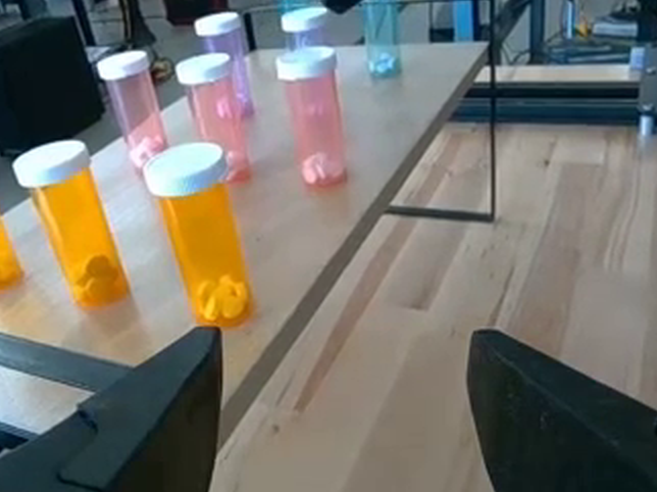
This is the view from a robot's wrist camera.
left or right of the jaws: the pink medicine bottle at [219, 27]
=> left
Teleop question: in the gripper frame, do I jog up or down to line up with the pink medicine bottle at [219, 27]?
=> up
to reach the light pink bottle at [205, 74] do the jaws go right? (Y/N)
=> N
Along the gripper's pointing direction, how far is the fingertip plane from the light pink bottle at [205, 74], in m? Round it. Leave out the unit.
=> 0.24
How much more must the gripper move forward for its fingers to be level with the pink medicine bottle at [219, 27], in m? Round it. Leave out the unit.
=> 0.33
